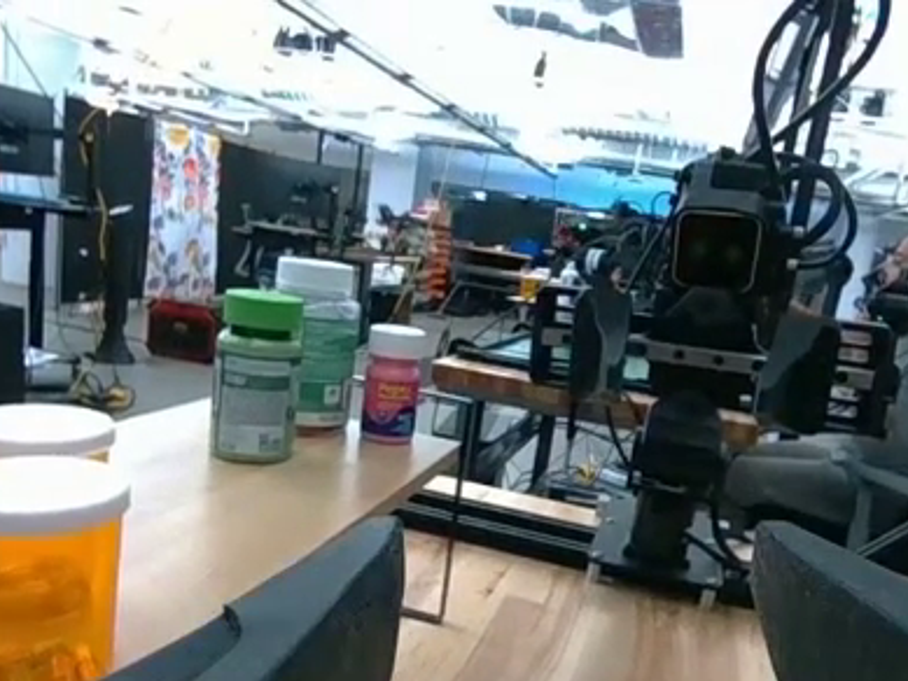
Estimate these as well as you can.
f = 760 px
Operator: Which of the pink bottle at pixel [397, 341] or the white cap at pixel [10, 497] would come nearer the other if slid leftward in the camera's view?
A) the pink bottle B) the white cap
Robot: A) the pink bottle
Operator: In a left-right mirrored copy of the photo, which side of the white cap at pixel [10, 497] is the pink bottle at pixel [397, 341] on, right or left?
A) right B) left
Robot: B) left
